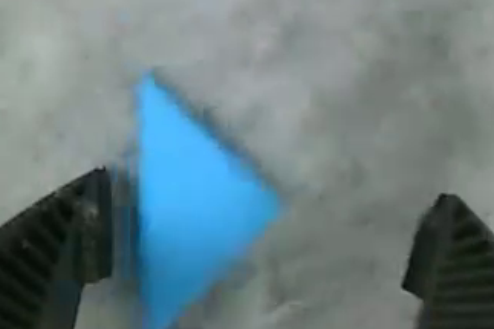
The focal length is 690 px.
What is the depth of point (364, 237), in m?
0.14
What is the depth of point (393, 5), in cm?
13.2
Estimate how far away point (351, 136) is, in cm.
13.6
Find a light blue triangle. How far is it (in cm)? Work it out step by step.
Pixel: (185, 199)
Endpoints: (136, 206), (279, 206)
Size in the image = 279 - 136 = 143 px
True size ≈ 2.6 cm
Distance = focal length · true size / size in the image = 690 · 2.6 / 143 = 12.5 cm
